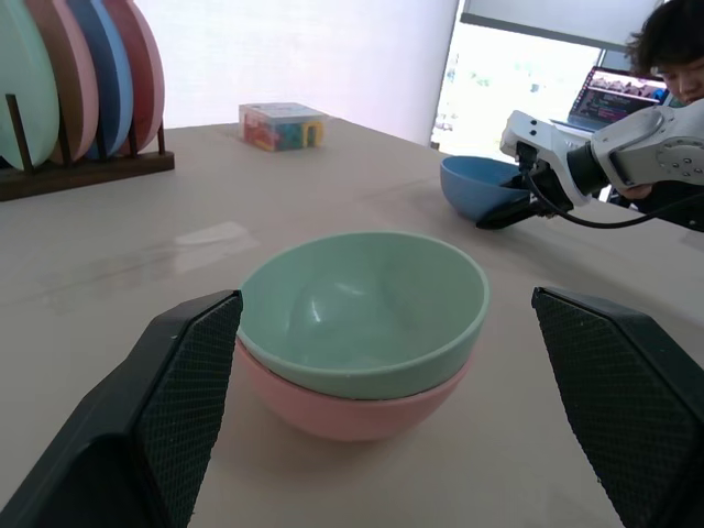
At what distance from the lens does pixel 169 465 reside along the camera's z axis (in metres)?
0.064

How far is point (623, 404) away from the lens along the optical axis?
70mm

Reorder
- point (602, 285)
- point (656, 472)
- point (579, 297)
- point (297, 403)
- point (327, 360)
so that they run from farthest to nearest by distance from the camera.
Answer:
1. point (602, 285)
2. point (327, 360)
3. point (297, 403)
4. point (579, 297)
5. point (656, 472)

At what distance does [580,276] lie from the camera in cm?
41.9

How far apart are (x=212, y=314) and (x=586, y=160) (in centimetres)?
43.3

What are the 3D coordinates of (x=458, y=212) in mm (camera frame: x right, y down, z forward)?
(133, -66, 542)

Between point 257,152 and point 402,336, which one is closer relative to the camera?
point 402,336

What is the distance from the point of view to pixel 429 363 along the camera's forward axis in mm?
173

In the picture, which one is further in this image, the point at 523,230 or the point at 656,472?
the point at 523,230

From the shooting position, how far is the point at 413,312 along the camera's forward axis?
0.274 meters

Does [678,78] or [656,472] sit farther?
[678,78]

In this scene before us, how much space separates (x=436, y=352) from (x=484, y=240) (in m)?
0.324

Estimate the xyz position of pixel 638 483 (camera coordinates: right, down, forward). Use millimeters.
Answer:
(45, 34, 67)

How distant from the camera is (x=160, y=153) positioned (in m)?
0.575

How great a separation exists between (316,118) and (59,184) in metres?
0.396

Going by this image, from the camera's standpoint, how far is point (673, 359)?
0.065 meters

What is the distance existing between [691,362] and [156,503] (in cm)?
8.2

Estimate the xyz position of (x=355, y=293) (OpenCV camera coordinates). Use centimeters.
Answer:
(0.3, 1.8, 28.6)

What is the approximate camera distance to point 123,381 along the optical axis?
6.3 cm

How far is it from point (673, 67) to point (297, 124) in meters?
0.499

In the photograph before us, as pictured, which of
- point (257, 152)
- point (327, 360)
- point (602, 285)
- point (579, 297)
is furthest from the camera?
point (257, 152)

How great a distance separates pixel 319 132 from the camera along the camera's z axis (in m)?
0.748
